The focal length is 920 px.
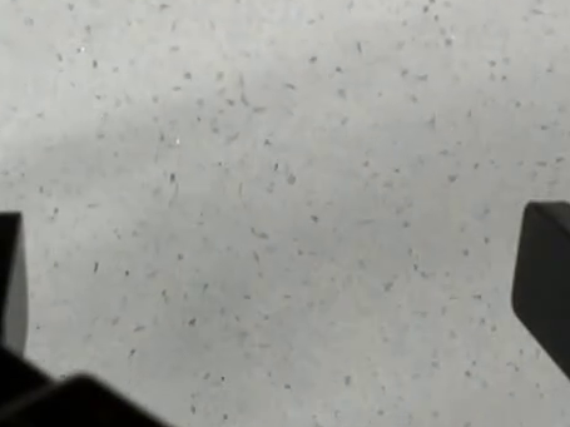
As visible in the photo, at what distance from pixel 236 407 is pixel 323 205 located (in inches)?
3.07

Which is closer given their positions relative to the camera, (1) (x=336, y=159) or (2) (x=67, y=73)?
(2) (x=67, y=73)

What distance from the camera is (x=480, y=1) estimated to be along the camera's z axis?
334 mm

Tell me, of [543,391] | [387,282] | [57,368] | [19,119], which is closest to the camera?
[19,119]

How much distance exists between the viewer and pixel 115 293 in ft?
1.024

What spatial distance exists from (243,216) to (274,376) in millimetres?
59

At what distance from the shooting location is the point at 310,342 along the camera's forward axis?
338 millimetres

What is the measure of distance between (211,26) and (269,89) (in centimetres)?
3.0

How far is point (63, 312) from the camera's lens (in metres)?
0.308

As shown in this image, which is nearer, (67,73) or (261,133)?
(67,73)

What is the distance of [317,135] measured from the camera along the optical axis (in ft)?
1.065

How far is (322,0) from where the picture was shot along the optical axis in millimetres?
316

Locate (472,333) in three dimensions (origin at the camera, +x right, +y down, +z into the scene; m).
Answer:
(0.065, 0.043, 0.356)

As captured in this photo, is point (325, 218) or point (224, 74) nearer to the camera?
point (224, 74)

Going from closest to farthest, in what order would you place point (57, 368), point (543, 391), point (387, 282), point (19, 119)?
1. point (19, 119)
2. point (57, 368)
3. point (387, 282)
4. point (543, 391)

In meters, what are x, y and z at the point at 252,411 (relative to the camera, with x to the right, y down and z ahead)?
(-0.012, 0.070, 0.336)

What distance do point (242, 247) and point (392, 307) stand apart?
60mm

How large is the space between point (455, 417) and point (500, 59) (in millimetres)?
131

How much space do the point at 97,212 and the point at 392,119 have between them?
0.108 metres

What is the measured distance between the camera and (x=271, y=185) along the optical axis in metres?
0.322

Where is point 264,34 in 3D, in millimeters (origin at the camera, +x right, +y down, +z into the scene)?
(-7, -61, 312)

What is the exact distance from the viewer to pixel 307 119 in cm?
32.2

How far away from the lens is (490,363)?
36.1 centimetres
